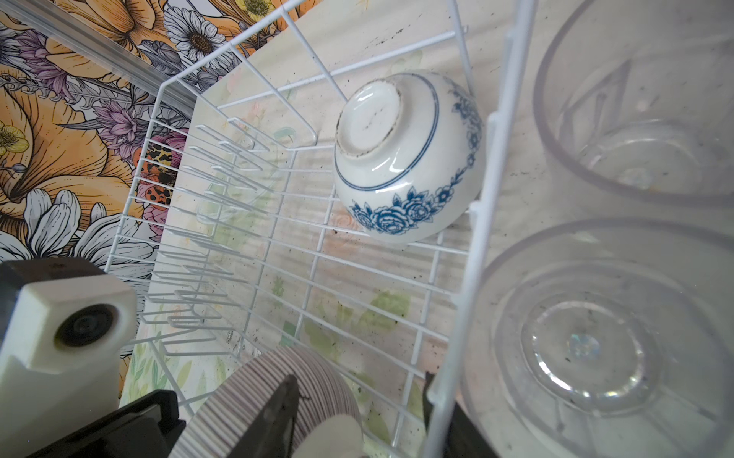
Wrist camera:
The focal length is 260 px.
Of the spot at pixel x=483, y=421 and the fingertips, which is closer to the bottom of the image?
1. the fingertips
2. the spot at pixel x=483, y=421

2.

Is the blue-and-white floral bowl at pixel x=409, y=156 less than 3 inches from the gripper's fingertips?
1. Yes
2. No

2.

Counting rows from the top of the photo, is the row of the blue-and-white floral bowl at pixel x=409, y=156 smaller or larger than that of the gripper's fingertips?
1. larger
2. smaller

2.

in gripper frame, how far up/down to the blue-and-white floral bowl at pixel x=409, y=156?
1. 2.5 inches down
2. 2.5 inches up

2.

